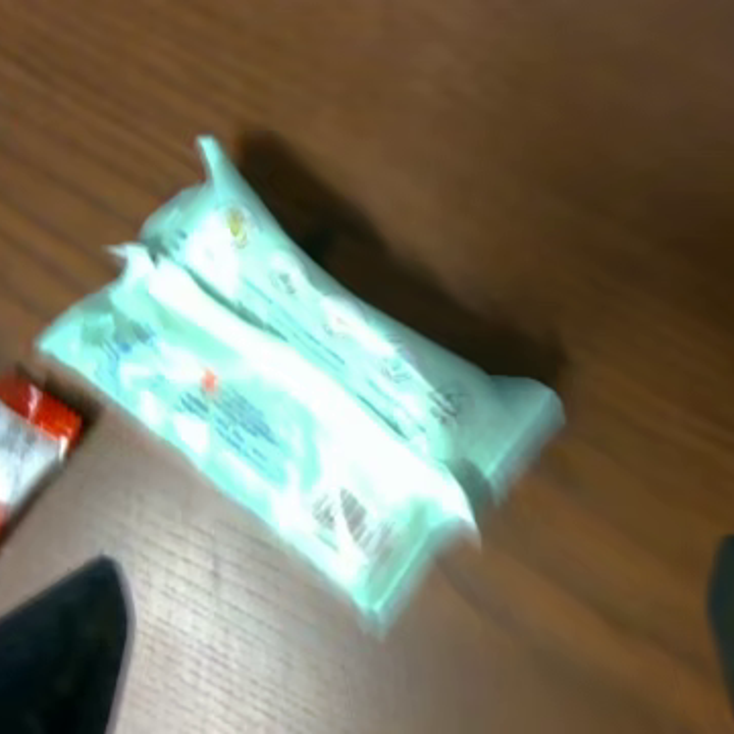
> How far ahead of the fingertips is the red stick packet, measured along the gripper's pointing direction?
Around 4.1 inches.
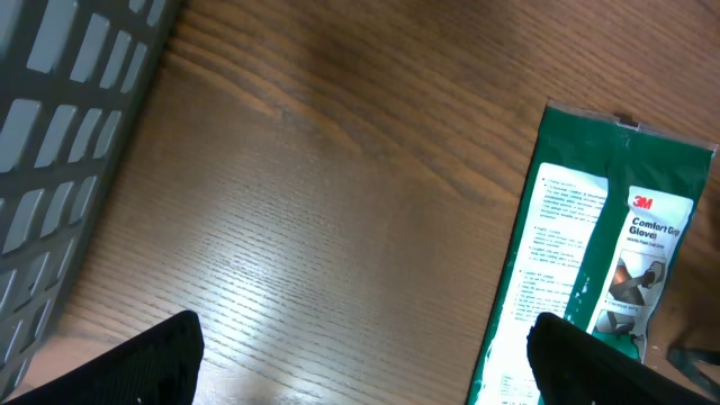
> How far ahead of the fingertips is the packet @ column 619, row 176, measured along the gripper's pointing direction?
Around 7.2 inches.
